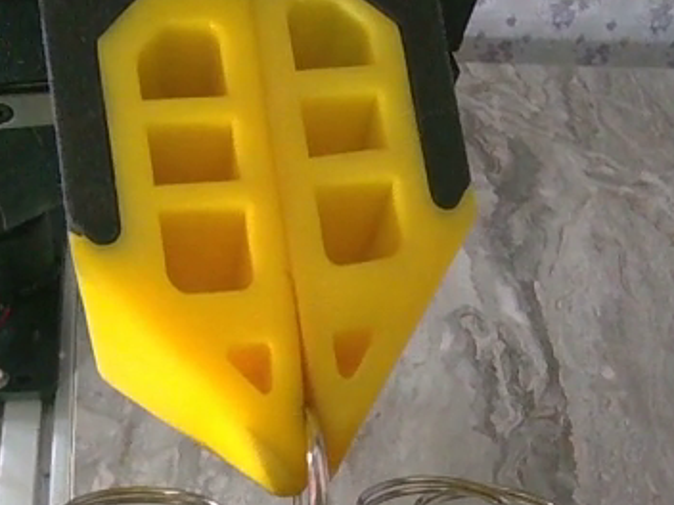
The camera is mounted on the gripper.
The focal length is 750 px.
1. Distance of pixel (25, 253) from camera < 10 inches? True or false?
false
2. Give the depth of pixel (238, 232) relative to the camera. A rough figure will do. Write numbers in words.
four inches
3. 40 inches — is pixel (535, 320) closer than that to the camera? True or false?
true
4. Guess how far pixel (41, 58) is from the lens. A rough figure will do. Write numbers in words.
five inches
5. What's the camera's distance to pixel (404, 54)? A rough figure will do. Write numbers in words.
four inches
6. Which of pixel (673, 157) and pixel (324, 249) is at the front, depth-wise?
pixel (324, 249)
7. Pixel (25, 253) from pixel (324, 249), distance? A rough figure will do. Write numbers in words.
fifteen inches
